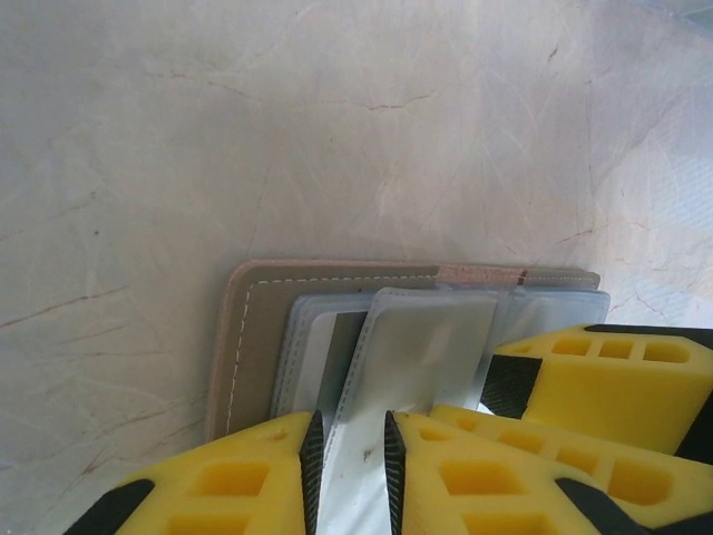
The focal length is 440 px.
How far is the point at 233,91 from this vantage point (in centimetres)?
7.1

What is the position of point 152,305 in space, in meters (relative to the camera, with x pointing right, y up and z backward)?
(-0.034, -0.006, -0.074)

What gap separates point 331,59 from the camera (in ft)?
0.259

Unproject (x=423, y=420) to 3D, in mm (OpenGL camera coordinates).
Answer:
(14, -29, -82)

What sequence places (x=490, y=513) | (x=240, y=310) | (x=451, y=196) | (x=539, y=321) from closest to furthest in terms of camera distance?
(x=490, y=513)
(x=240, y=310)
(x=451, y=196)
(x=539, y=321)

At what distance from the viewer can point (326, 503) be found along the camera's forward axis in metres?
0.106

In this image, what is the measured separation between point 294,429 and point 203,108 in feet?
0.186

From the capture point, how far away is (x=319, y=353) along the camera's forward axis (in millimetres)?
90

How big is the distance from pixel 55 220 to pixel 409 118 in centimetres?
6.9

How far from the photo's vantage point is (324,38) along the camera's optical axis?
0.077 m

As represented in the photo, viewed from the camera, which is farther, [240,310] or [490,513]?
[240,310]

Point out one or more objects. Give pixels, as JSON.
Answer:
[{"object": "thin clear sleeve", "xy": [429, 340]}]

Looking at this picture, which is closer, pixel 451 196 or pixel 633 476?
pixel 633 476

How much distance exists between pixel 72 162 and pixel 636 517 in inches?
4.17

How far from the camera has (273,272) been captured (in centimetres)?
8.3

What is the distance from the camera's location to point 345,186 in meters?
0.090

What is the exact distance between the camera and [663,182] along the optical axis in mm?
196
